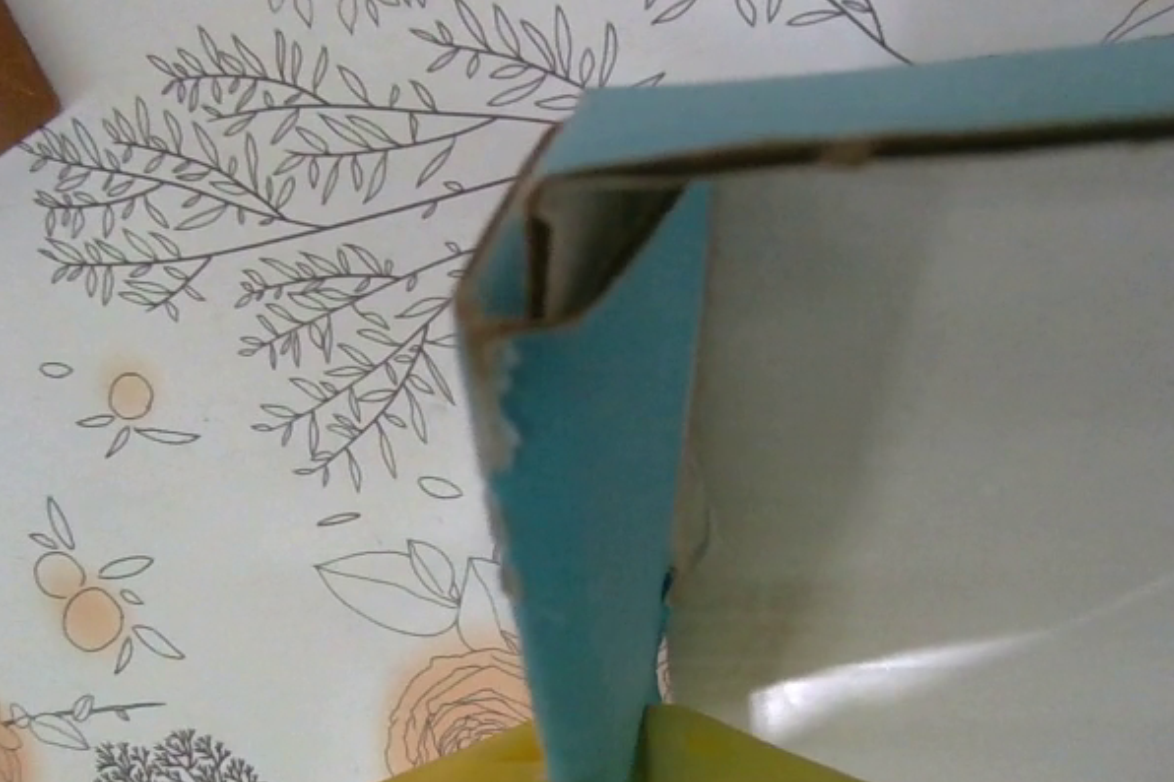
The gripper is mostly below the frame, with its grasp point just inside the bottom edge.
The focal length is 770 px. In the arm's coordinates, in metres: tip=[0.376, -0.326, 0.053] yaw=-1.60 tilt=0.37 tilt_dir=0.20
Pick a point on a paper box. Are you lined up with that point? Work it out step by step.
Paper box: pixel (913, 298)
Going straight down, the gripper lands at: (616, 746)
Offset right in the image ≈ 0.041 m
Offset up in the image ≈ 0.056 m
Image right, in the arm's axes = (cos(yaw), sin(yaw)) = (cos(-1.60), sin(-1.60)) = (-0.029, -1.000)
Image up, in the arm's axes = (-sin(yaw), cos(yaw)) = (1.000, -0.029)
Move = offset right × image right + offset up × image up = 0.041 × (-0.029, -1.000) + 0.056 × (1.000, -0.029) = (0.055, -0.043) m
Target = tip + move = (0.376, -0.326) + (0.055, -0.043) = (0.431, -0.369) m
Distance to move = √(0.055² + (-0.043)²) = 0.070 m
Lined up (within 0.02 m)? 0.070 ≥ 0.02, so no
